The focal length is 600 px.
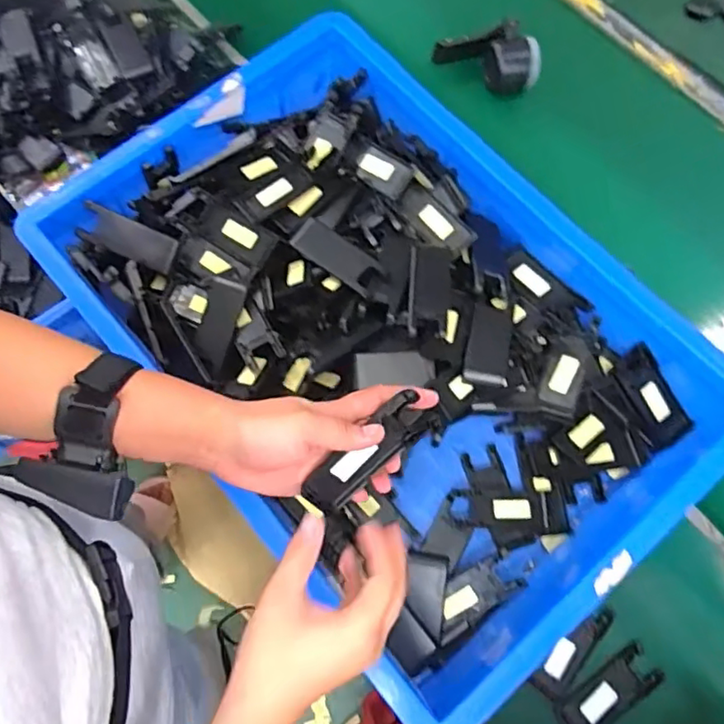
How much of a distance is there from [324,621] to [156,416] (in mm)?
161

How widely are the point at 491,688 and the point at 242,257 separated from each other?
0.451 m

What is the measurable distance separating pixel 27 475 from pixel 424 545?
14.52 inches

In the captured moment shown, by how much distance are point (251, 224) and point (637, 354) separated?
401 mm

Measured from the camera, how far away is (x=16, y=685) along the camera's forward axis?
237mm

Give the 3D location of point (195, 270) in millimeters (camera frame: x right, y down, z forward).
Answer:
(-176, -94, 621)

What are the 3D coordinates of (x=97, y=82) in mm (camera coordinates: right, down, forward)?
(-335, -351, 749)

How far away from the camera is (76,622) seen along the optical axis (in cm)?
34.2

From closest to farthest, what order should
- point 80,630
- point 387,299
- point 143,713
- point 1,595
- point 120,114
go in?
point 1,595
point 80,630
point 143,713
point 387,299
point 120,114

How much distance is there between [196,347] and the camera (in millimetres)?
593

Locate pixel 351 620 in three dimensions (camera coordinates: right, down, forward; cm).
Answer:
(-0.7, 14.7, 33.9)

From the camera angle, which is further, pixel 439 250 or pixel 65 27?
pixel 65 27

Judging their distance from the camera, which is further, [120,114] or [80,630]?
[120,114]

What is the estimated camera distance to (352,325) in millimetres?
602

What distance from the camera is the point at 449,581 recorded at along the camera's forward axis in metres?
0.578

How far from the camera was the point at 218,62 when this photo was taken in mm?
763

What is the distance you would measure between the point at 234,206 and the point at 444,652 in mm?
486

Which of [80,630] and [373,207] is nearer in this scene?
[80,630]

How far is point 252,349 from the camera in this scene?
1.962 feet

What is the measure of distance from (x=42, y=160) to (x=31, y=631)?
65.5 centimetres

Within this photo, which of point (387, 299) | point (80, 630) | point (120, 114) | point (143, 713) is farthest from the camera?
point (120, 114)

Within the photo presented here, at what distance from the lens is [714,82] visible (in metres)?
0.851

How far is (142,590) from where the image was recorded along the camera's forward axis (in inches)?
17.03
